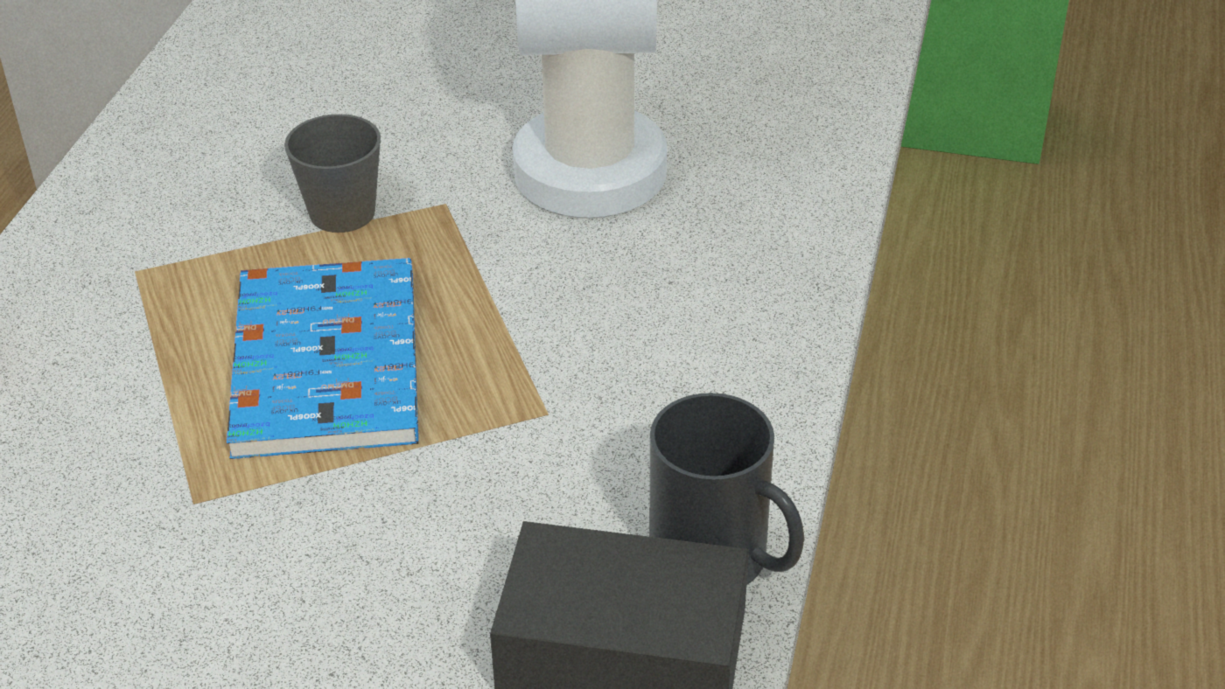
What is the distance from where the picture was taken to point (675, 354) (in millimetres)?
1394

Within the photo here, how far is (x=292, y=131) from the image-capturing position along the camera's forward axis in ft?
4.914

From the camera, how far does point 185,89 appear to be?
1688 mm

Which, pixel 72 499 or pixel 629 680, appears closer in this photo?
pixel 629 680

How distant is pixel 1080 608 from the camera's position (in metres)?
2.411

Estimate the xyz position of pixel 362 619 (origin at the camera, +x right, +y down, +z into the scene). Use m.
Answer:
(-0.168, 0.185, 1.194)

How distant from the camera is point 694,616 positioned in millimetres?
1114

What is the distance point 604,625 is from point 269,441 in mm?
332

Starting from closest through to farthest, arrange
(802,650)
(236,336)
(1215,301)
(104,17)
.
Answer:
(236,336) → (802,650) → (104,17) → (1215,301)

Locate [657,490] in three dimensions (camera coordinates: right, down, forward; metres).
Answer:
(0.030, 0.096, 1.170)

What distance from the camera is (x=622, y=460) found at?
51.42 inches

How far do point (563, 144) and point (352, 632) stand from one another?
1.672 feet

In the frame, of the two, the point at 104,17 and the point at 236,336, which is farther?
the point at 104,17

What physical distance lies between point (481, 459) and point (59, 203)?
504 millimetres

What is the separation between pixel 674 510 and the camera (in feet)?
3.820

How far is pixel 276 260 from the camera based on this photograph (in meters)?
1.487

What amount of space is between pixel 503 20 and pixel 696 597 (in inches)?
32.66
